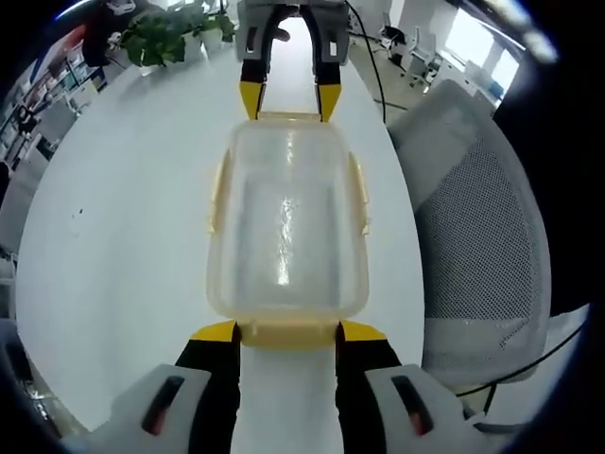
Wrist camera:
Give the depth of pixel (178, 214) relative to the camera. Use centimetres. 23.3 cm.
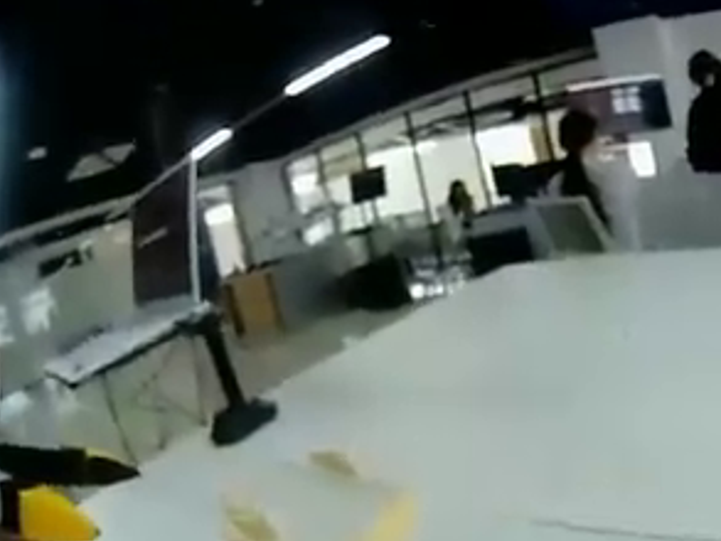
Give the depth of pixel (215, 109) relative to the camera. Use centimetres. 526.2 cm.
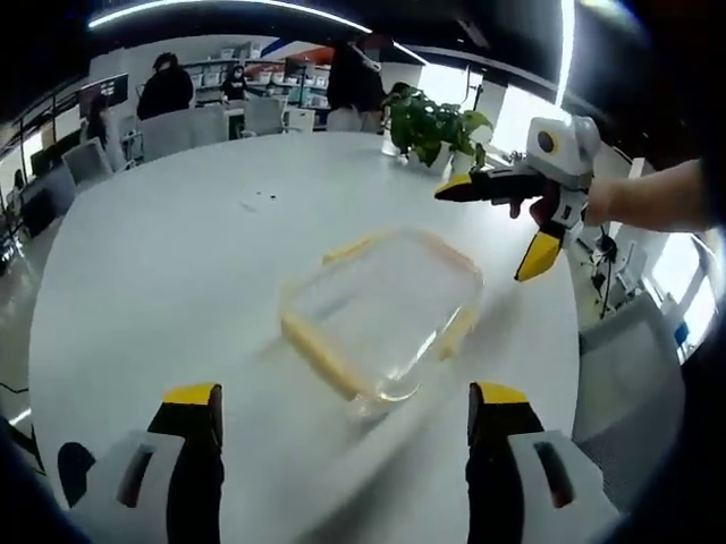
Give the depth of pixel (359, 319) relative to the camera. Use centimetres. 24.3 cm.
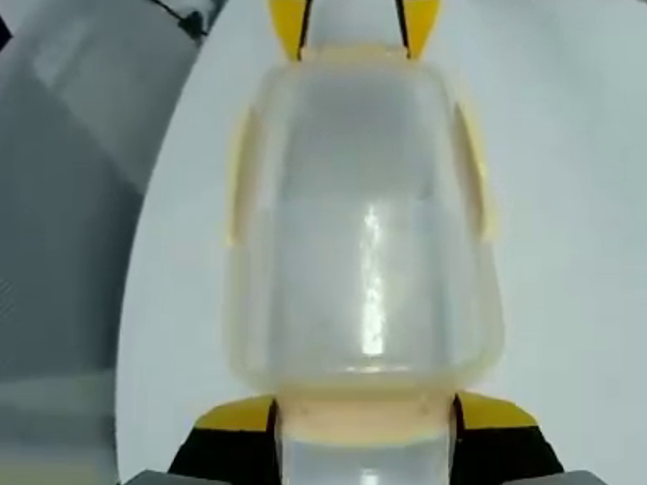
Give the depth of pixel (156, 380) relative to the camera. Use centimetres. 21.8 cm.
